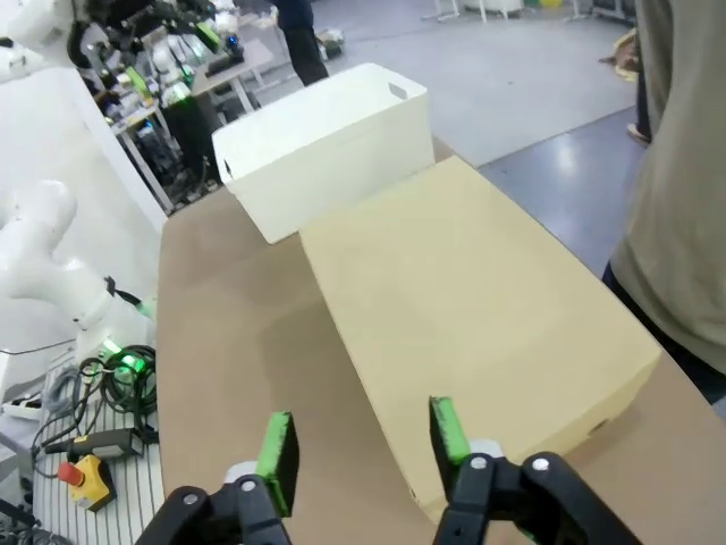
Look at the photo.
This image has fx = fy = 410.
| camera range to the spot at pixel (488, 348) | 31.0 centimeters |
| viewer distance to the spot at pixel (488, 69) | 325.3 centimeters |
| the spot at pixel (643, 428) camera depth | 32.4 centimeters |
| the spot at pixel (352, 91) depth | 78.1 centimeters |
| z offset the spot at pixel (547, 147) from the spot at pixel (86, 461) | 172.2 centimeters |
